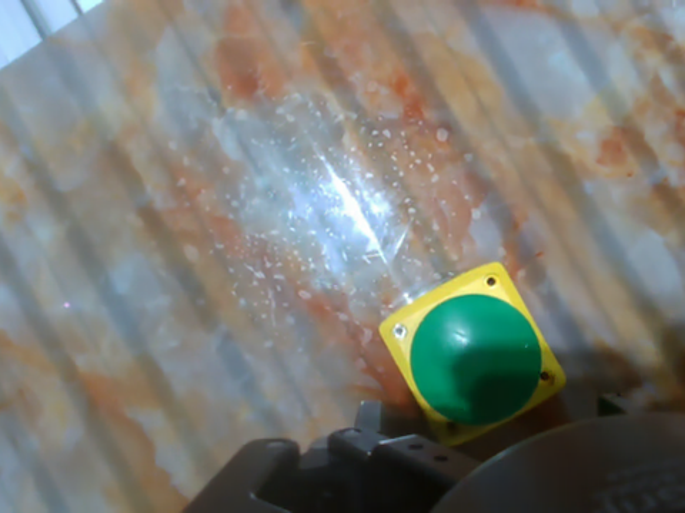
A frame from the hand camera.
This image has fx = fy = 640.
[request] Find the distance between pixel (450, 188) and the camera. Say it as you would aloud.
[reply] Three hundred eighty-three millimetres
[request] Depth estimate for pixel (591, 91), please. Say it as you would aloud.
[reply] Three hundred seventy-eight millimetres
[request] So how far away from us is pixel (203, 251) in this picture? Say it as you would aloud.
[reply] Three hundred ninety-four millimetres
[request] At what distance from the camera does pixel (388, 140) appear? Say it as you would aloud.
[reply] Three hundred eighty-seven millimetres
